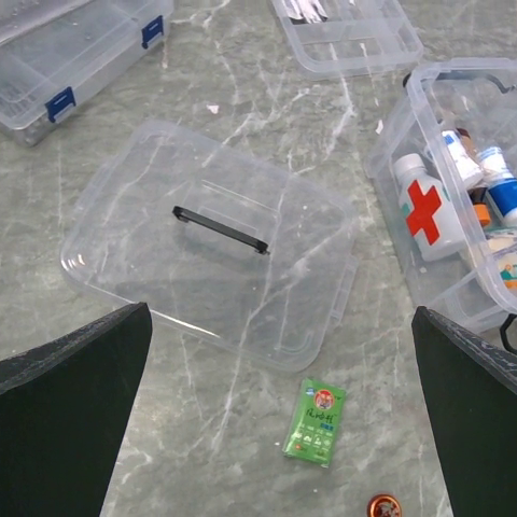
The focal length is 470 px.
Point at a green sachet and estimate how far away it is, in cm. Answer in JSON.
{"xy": [321, 401], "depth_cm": 35.6}
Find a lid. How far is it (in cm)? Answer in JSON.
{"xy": [251, 295], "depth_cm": 39.5}
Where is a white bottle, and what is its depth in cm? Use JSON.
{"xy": [432, 220], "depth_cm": 38.4}
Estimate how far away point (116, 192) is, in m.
0.40
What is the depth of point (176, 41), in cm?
48.1
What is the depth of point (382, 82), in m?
0.53
